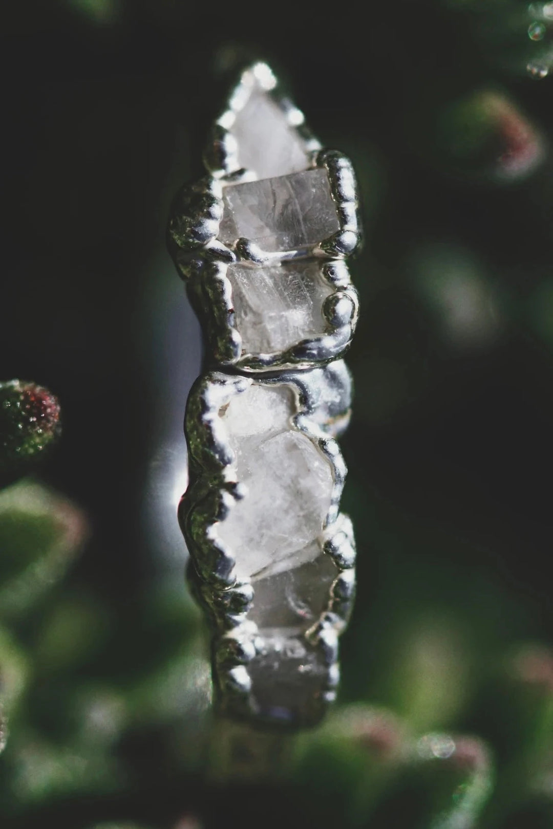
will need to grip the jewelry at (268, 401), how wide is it approx. 0.2 in
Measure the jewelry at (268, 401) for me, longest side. approx. 0.8 in
